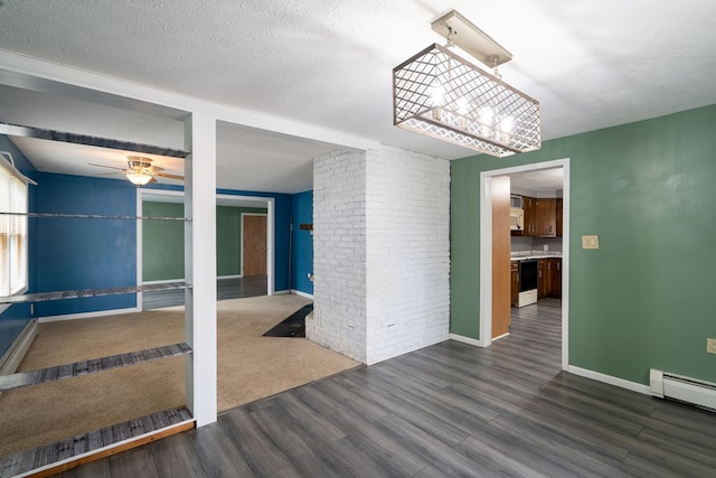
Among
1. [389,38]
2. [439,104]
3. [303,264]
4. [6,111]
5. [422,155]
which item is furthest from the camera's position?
[303,264]

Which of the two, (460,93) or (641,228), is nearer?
(460,93)

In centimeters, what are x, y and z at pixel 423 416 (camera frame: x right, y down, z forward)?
(49, 134, 247)

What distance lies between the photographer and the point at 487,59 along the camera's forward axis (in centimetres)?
173

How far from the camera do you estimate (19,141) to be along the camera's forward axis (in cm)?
349

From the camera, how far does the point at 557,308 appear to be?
5.98 meters

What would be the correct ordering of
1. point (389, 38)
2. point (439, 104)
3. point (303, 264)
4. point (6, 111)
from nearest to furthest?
point (439, 104)
point (389, 38)
point (6, 111)
point (303, 264)

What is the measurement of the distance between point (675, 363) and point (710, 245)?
0.99m

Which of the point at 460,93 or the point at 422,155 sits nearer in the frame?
the point at 460,93

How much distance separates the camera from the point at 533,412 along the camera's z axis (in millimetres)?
2520

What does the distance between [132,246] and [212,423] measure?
470 cm

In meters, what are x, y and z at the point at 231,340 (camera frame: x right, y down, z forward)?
(-1.66, 1.33, 4.29)

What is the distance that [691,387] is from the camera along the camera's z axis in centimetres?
257

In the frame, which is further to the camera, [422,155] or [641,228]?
[422,155]

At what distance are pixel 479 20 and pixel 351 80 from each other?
832 mm

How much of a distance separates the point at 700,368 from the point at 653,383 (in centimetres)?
33

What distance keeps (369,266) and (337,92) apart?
181 cm

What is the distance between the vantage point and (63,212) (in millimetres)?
5238

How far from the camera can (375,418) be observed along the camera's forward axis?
2459 millimetres

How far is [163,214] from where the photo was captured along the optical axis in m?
8.97

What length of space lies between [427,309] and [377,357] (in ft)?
3.06

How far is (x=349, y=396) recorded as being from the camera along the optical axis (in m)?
2.79

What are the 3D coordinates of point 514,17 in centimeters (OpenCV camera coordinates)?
(71, -101, 150)
